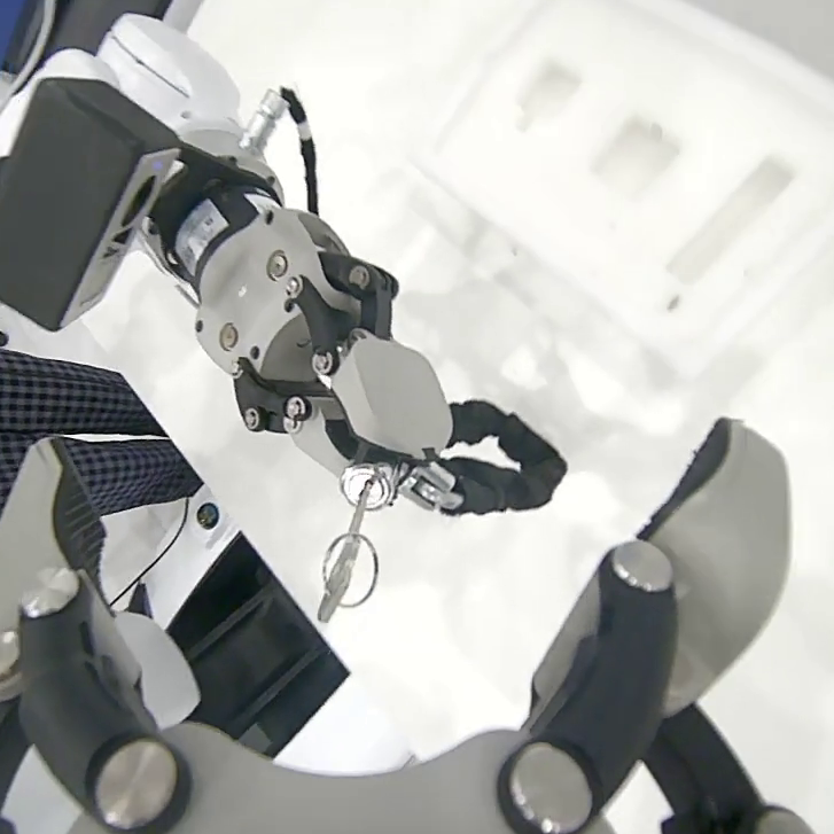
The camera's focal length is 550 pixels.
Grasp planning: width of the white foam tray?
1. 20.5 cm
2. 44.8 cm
1

